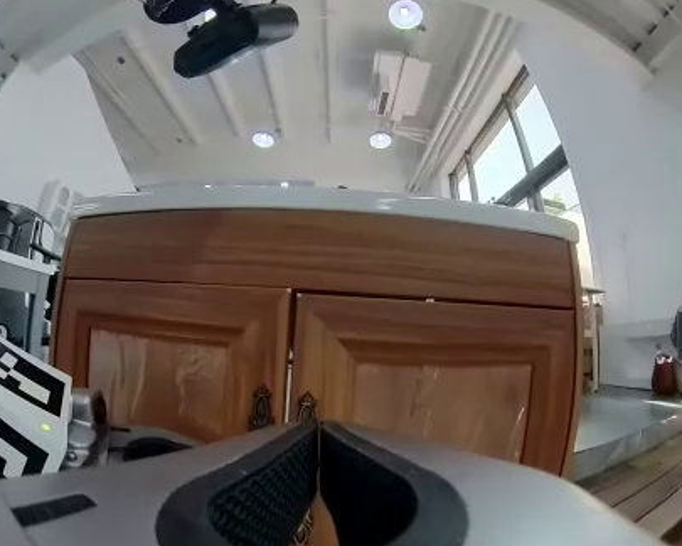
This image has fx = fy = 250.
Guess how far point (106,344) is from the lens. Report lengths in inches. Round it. Roughly 8in.
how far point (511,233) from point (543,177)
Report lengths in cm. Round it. Roughly 433cm.
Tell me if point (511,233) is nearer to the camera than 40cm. Yes.
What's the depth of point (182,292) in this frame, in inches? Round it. Roughly 8in.
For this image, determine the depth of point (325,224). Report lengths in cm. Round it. Roughly 23cm.
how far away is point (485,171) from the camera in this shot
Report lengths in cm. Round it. Roughly 489cm.
